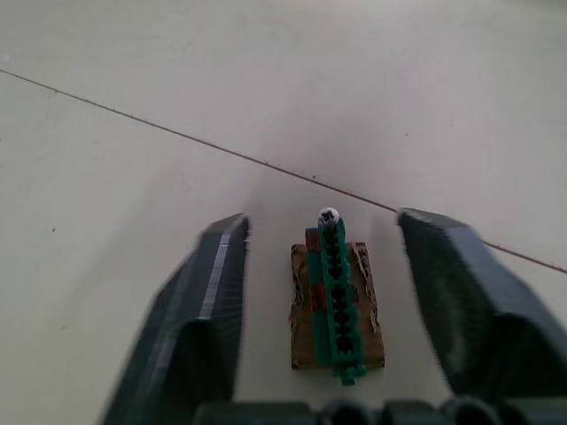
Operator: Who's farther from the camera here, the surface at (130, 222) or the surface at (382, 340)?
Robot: the surface at (130, 222)
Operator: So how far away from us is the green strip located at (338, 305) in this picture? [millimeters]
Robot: 103 mm
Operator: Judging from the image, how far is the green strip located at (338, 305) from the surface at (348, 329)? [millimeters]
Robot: 8 mm
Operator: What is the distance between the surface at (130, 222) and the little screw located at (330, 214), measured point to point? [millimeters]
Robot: 77 mm
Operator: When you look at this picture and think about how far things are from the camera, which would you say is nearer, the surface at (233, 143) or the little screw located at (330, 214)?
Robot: the little screw located at (330, 214)
